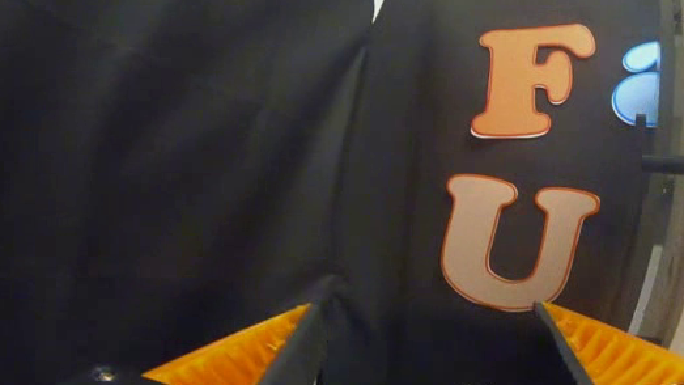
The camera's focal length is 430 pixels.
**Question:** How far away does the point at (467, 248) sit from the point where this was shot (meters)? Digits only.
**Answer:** 0.792

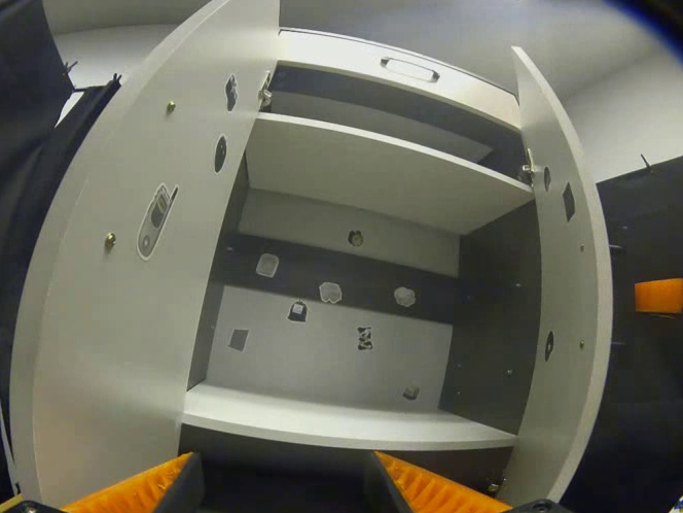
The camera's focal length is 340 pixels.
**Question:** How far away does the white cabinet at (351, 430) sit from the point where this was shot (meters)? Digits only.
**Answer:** 0.361

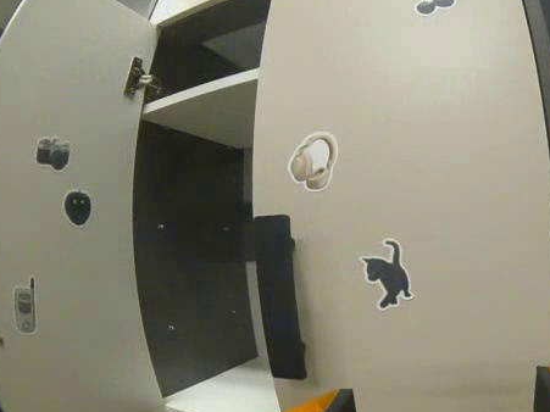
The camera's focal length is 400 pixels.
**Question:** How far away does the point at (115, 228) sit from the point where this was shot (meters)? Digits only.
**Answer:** 0.493

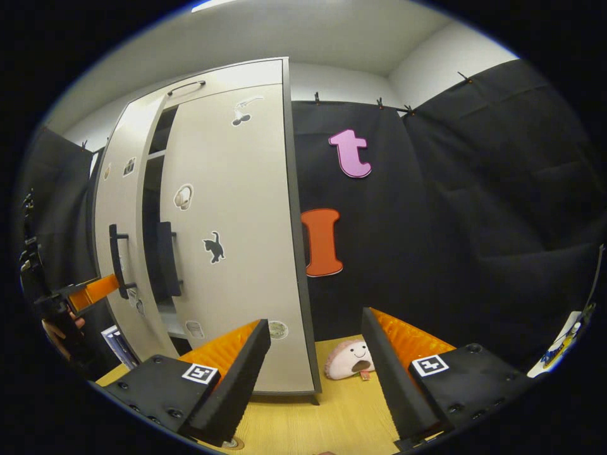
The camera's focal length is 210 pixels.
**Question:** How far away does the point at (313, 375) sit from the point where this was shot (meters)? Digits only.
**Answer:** 0.322

